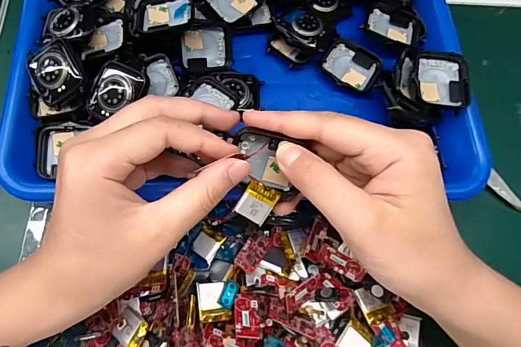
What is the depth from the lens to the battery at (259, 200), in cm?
20.9
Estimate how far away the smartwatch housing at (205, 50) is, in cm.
29.0
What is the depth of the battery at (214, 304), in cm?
22.7
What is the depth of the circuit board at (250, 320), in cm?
21.9
